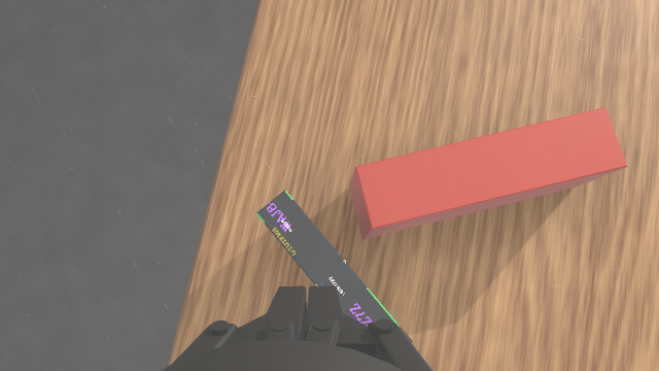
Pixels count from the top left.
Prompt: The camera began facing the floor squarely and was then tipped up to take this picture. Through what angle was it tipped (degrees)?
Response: 11

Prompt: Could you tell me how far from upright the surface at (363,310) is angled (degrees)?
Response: 90

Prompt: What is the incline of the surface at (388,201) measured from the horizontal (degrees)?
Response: 0

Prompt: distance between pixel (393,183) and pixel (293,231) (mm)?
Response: 61

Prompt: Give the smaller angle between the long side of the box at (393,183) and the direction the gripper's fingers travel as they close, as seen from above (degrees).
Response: 13

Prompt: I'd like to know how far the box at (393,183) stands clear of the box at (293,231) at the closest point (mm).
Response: 22

